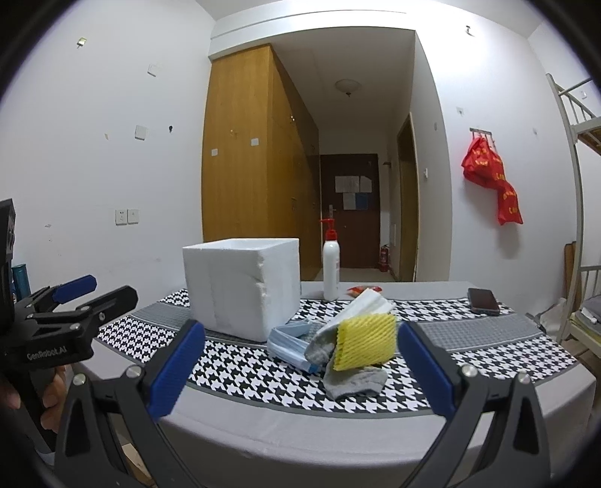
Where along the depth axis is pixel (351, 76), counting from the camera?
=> ~196.2cm
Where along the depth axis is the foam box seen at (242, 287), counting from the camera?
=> ~35.9cm
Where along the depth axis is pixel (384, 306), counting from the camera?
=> ~33.2cm
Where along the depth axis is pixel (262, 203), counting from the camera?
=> ~161.3cm
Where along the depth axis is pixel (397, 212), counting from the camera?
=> ~298.4cm
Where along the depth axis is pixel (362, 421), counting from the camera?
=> ~18.9cm
